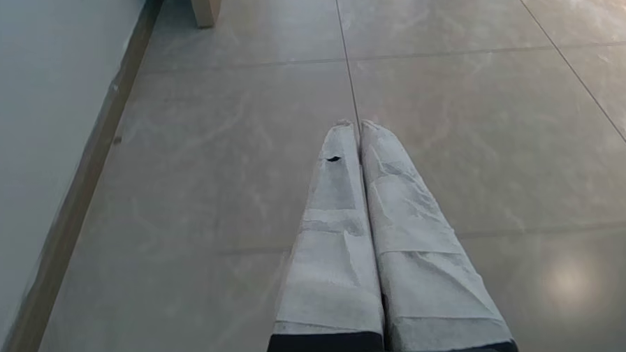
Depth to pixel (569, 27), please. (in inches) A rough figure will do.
Looks like 53 in.

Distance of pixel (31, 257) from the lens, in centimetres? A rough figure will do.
The camera is 76 cm from pixel (31, 257).

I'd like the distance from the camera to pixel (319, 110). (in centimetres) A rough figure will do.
It's about 114 cm away.

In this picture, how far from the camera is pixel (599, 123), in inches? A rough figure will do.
Maybe 42 in.

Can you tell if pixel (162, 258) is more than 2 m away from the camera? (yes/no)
No.

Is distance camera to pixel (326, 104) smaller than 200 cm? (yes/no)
Yes.

